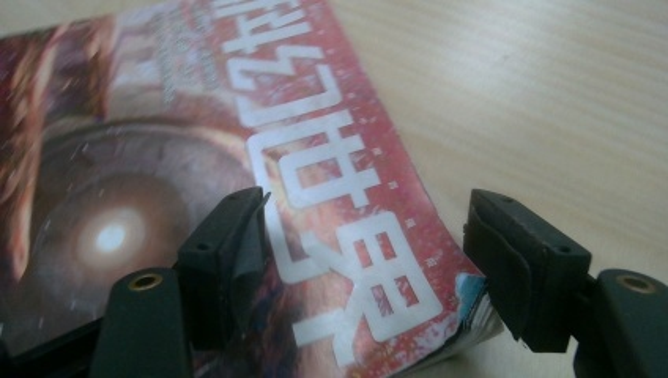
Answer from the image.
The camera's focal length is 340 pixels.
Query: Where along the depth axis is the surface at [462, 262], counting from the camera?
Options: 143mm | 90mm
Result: 90mm
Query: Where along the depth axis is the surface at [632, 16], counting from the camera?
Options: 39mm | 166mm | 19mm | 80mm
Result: 166mm
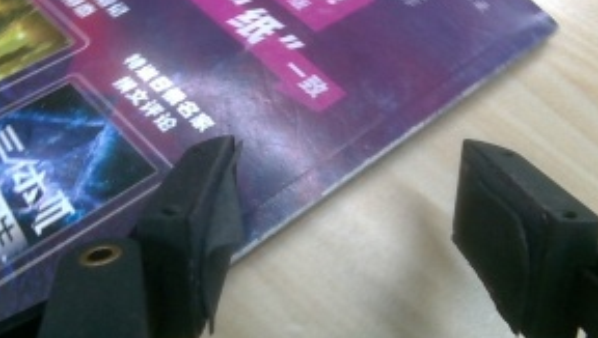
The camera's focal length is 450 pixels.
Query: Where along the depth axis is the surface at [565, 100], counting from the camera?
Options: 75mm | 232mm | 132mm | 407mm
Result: 132mm
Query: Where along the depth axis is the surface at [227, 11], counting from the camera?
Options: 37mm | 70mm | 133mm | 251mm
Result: 133mm
